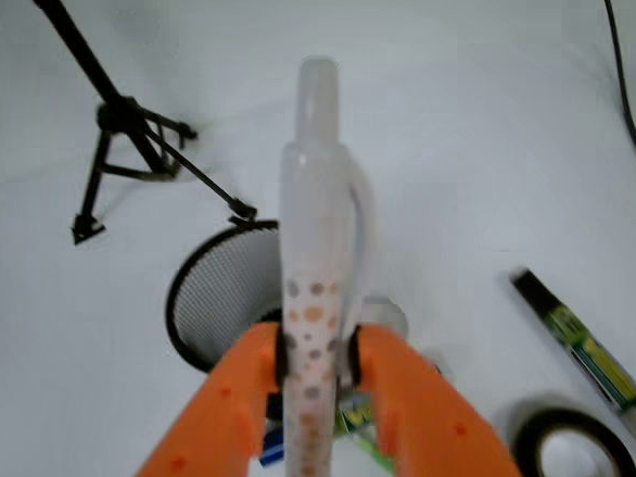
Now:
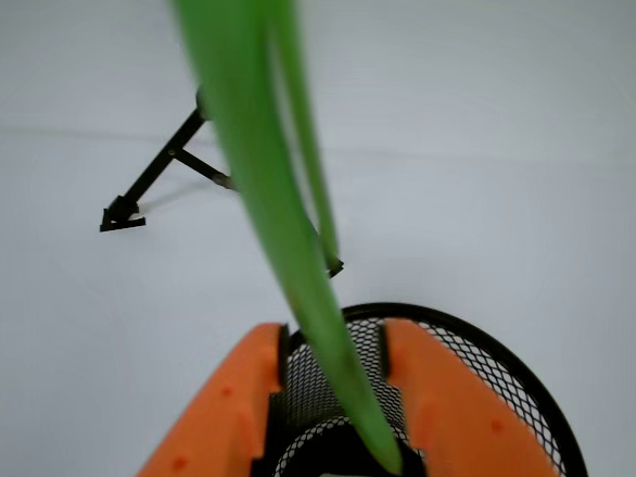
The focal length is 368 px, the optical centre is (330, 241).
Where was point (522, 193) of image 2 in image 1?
[387, 106]
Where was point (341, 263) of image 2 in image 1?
[254, 210]
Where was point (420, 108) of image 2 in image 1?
[284, 63]
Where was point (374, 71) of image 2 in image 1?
[235, 46]
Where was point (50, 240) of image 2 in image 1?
[41, 264]
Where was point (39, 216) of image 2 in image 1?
[25, 250]
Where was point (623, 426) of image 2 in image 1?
[452, 250]
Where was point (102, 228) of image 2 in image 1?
[75, 243]
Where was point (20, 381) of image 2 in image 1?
[63, 353]
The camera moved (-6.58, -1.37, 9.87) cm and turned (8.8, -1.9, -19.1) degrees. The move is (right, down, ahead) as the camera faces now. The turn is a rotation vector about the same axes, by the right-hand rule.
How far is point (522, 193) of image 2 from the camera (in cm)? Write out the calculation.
In image 1: (387, 106)
Lens distortion: small
Corrected for the turn = (387, 106) rotated by (-8.8, 1.9, 19.1) degrees = (428, 192)
Shift in x = 428 - 522 = -94 px
Pixels from centre = 428 - 330 = 98 px
Depth = (focal length × move right - pixels from centre × move ahead) / shift = (368 × (-6.58) - 98 × 9.87) / (-94) = (-2421.44 - 967.26) / (-94) = -3388.7 / (-94) = 36.0 cm
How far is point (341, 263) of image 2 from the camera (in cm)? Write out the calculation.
In image 1: (254, 210)
Lens distortion: small
Corrected for the turn = (254, 210) rotated by (-8.8, 1.9, 19.1) degrees = (272, 245)
Shift in x = 272 - 341 = -69 px
Pixels from centre = 272 - 330 = -58 px
Depth = (focal length × move right - pixels from centre × move ahead) / shift = (368 × (-6.58) - (-58) × 9.87) / (-69) = (-2421.44 - (-572.46)) / (-69) = -1848.98 / (-69) = 26.8 cm
